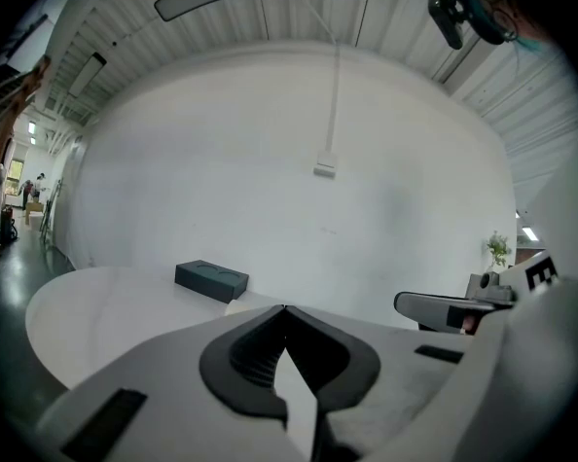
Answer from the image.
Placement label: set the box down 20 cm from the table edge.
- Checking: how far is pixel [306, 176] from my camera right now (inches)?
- 22.8 inches
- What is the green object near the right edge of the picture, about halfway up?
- It is a leafy plant.
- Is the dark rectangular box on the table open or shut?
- The dark rectangular box is shut.
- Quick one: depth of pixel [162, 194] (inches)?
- 23.9 inches
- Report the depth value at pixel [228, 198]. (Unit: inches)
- 23.1 inches
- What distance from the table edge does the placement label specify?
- 20 cm
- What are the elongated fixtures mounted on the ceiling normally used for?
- They are normally used for lighting the room.
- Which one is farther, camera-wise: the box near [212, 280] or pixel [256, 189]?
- Pixel [256, 189]
